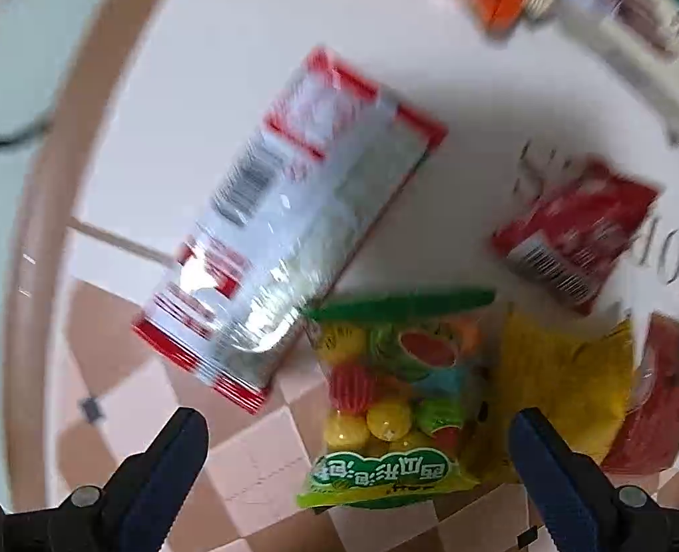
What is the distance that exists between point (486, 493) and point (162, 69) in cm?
24.7

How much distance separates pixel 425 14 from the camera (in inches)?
5.69

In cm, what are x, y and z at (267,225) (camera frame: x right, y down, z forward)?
(-2.8, -2.0, 15.7)

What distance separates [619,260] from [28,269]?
283 mm

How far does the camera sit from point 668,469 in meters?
0.18

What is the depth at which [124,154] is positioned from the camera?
0.15 m

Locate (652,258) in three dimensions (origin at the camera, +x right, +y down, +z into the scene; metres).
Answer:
(0.155, -0.011, 0.161)

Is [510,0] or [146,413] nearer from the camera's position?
[510,0]

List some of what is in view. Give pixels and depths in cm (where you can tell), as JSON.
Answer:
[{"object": "dark red packet", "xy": [667, 390], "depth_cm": 16.9}, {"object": "cream packet", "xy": [640, 37]}, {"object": "small red packet", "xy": [574, 230], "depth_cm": 15.2}, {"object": "yellow packet", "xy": [567, 377], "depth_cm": 15.2}]

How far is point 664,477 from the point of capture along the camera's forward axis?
0.18 metres

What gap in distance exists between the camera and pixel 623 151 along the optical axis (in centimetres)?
15.3

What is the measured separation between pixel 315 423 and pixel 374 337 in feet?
0.16

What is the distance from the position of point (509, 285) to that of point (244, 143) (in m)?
0.12

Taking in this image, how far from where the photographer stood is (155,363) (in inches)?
6.47

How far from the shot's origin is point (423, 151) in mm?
155

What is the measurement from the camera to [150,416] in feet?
0.55

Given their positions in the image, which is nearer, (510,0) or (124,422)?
(510,0)
